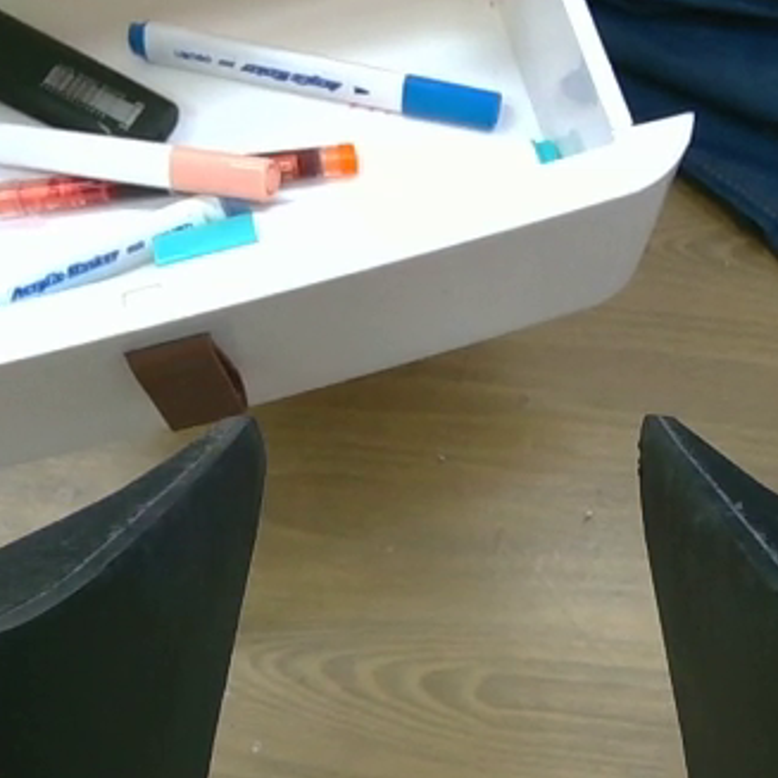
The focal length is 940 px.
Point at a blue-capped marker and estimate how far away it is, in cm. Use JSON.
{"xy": [412, 96], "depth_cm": 29.1}
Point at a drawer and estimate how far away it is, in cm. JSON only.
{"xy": [460, 241], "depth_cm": 21.5}
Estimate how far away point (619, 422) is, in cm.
42.8
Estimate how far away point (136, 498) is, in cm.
10.9
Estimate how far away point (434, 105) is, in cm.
29.2
